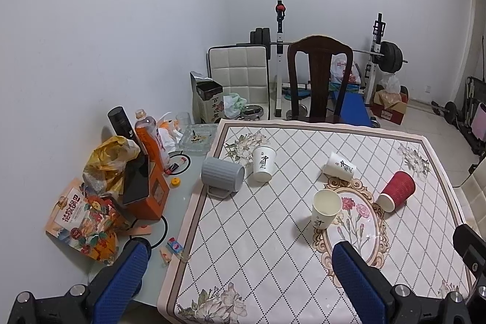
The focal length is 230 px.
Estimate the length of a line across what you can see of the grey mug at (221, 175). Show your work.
Actual size: about 11.4 cm
Opposite edges: (217, 197), (225, 160)
Size in pixels = sqrt((225 - 217)^2 + (197 - 160)^2) = 38 px
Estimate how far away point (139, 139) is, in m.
0.651
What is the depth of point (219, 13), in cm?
153.9
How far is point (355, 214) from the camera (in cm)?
56.0
